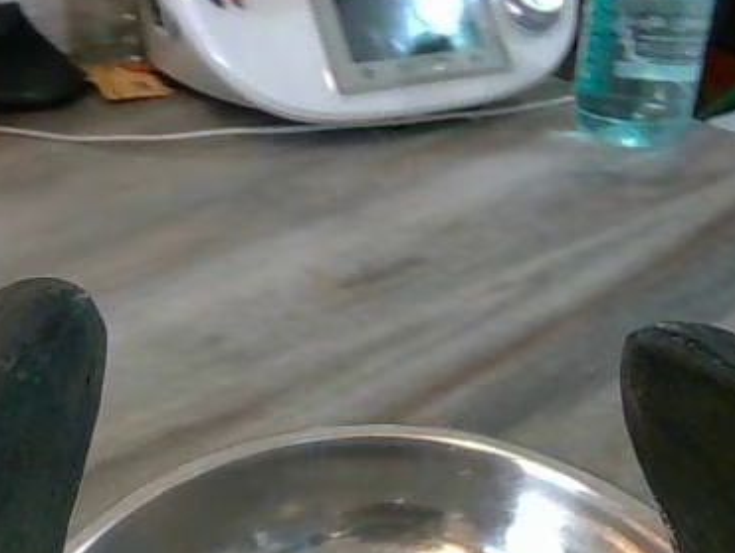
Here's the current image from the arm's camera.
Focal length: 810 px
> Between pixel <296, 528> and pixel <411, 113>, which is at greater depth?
pixel <411, 113>
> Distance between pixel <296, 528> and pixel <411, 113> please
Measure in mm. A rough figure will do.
329
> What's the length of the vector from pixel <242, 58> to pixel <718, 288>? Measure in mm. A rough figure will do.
272
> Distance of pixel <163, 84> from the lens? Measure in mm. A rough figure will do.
577
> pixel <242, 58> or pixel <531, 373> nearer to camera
pixel <531, 373>
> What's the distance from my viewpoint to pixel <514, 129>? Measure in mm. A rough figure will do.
507
